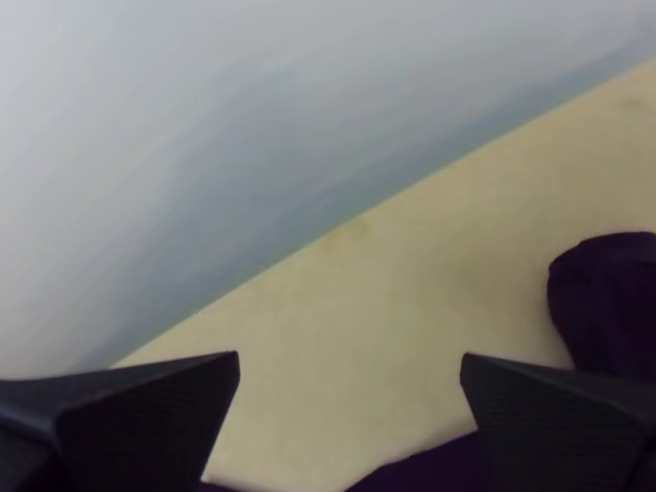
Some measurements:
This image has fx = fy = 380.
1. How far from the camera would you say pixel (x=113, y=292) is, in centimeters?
Around 44.6 centimeters.
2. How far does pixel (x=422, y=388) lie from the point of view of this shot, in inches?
Close to 8.8 inches.
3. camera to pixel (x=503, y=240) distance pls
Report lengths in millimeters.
It's roughly 255 millimeters from the lens.
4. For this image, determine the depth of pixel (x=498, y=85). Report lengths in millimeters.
It's about 411 millimeters away.
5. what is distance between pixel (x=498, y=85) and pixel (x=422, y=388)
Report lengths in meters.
I'd say 0.379 meters.
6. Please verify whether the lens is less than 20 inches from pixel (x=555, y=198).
Yep
